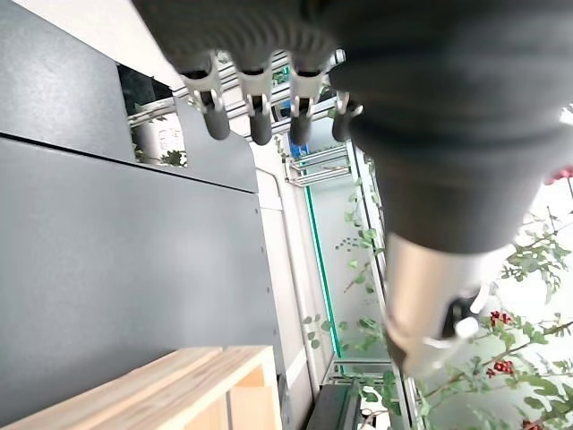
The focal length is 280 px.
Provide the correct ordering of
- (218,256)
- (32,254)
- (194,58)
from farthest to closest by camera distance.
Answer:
(218,256), (32,254), (194,58)

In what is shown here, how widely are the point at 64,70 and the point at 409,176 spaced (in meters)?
0.418

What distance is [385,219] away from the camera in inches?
2.64

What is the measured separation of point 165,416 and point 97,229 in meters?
0.220

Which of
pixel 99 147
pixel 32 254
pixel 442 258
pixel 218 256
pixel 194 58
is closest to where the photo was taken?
pixel 442 258

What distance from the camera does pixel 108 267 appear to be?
1.055ft

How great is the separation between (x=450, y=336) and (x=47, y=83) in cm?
41.5

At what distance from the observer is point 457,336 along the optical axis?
0.070 m

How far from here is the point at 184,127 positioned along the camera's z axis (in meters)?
0.501

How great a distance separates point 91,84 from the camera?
0.343 metres

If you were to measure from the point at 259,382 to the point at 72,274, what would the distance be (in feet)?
0.744

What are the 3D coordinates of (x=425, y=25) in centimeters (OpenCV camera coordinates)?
(2.0, -3.1, 4.3)

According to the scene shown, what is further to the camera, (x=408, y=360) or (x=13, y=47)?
(x=13, y=47)

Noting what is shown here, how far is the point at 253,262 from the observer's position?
650mm

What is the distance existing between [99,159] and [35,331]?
20.0 centimetres

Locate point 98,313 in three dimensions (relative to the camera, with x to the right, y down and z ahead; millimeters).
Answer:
(-209, 89, 301)

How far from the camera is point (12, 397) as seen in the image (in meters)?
0.222

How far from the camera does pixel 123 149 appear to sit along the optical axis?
1.211 feet

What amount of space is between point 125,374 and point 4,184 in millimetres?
225

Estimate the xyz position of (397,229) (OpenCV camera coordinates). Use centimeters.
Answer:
(2.4, 0.0, 6.4)

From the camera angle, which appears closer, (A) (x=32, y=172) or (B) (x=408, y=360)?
(B) (x=408, y=360)

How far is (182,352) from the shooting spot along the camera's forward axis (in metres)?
0.368

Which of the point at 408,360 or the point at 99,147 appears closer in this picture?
the point at 408,360
